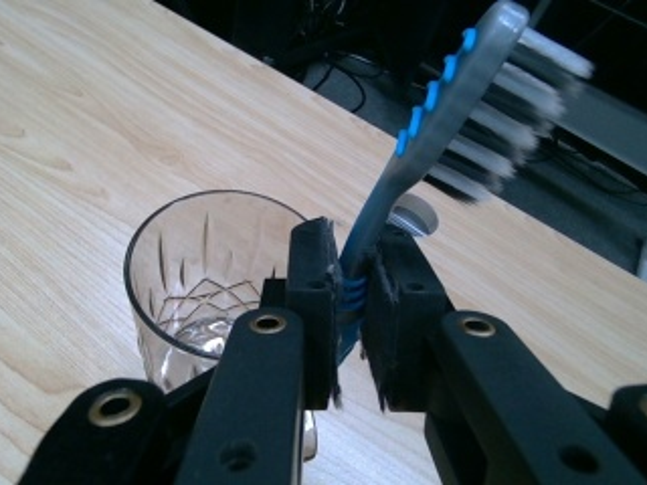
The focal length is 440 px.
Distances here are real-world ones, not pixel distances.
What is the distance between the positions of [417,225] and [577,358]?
148 millimetres

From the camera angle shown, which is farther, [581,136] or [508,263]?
[581,136]

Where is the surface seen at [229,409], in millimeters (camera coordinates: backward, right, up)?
(-55, -12, -21)

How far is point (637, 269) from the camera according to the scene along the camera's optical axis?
1.419m

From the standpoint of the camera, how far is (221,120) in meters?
0.381

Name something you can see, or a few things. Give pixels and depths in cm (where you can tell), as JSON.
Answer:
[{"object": "blue-and-grey toothbrush", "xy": [433, 112], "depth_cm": 7.4}, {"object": "clear cut-glass tumbler", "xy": [205, 277]}]

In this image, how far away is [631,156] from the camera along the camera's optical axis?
1356 millimetres

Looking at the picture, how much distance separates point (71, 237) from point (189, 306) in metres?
0.098

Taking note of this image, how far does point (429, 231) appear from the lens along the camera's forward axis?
354mm

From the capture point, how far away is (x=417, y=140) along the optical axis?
77mm

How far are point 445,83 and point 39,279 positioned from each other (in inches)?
10.09

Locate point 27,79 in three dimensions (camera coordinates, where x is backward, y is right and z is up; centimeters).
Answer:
(-35.6, -24.7, 13.6)

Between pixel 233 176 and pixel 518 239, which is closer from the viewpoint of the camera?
pixel 233 176

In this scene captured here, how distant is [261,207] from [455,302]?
177mm

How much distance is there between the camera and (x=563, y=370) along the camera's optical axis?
0.964ft

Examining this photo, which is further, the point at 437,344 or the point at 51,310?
the point at 51,310

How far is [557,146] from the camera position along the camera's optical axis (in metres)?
1.812

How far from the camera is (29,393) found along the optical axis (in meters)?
0.207
